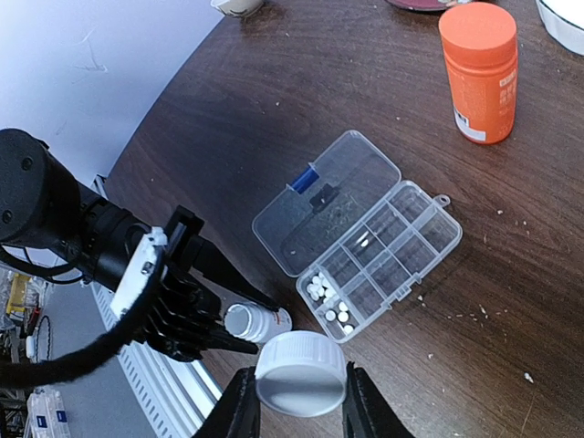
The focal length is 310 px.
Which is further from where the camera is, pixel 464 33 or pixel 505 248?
pixel 505 248

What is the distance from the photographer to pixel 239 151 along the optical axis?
14.69 inches

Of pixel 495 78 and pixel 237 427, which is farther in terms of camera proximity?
pixel 495 78

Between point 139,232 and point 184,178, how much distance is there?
0.25 m

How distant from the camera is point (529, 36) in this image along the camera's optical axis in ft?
0.73

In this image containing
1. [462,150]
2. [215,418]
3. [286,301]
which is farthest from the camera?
[286,301]

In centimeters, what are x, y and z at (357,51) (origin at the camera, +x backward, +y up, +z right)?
(-33.5, 20.0, 7.4)

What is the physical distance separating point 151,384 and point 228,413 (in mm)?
338

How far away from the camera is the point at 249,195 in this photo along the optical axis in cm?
33.7

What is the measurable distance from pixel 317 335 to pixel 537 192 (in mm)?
213

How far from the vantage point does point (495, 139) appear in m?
0.21

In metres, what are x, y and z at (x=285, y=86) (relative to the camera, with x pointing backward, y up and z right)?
(-0.377, 0.169, -0.015)

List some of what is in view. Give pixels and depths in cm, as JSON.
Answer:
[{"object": "white cap", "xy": [301, 367], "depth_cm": 7.9}]

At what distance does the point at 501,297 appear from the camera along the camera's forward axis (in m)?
0.18

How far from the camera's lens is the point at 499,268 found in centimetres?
18.9

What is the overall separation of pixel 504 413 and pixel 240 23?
27.27 inches

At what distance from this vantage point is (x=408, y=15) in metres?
0.32

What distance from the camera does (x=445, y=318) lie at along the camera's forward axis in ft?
0.65
